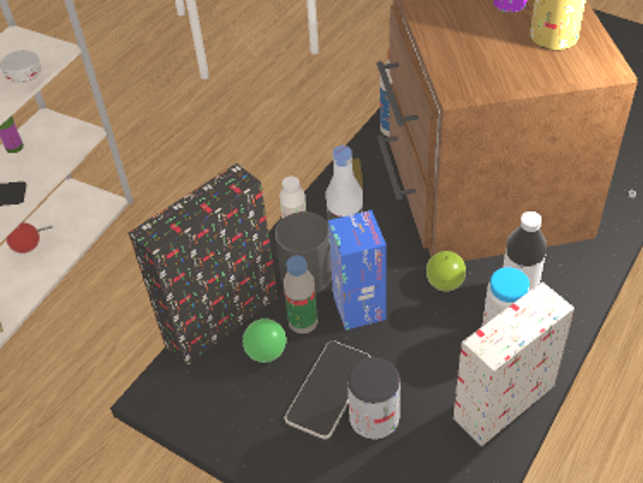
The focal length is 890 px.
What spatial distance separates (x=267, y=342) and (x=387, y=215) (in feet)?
1.202

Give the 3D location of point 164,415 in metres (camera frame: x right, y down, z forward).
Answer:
(-0.234, 0.259, 1.363)

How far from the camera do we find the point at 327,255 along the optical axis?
1.450 metres

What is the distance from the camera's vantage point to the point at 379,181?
1655 mm

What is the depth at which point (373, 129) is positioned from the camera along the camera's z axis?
1.748 meters

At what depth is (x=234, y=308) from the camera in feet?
4.655

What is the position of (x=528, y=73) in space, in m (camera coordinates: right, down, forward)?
(0.308, -0.250, 1.294)

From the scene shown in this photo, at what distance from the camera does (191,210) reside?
125.1 cm

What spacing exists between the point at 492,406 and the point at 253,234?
1.408 ft

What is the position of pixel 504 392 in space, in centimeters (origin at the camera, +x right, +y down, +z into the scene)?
(25.2, 20.8, 122.0)

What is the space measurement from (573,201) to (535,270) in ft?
0.519

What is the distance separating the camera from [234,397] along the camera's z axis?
4.510 feet

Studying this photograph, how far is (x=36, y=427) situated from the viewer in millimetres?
2136

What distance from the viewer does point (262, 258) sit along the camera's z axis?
1394mm

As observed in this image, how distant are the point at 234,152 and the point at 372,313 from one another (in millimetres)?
1378

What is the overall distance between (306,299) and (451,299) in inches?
9.99

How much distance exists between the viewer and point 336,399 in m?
1.352
